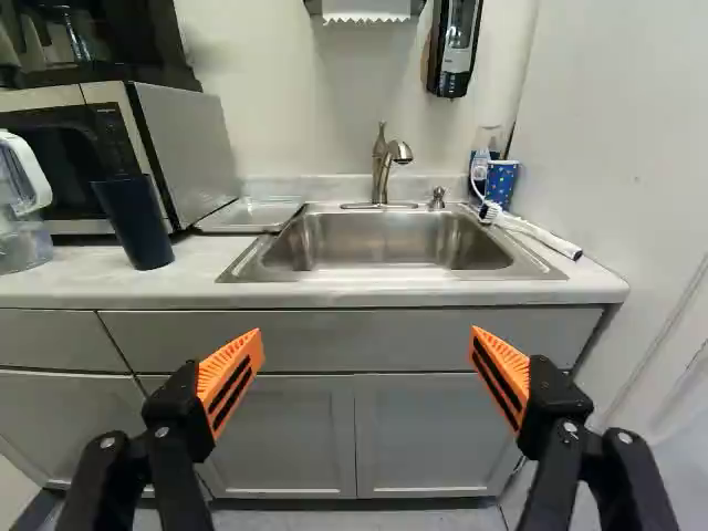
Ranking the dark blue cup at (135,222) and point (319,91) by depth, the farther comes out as point (319,91).
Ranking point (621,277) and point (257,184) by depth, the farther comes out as point (257,184).
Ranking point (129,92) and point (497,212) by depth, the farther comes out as point (497,212).
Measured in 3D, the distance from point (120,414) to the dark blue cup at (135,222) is 16 inches.
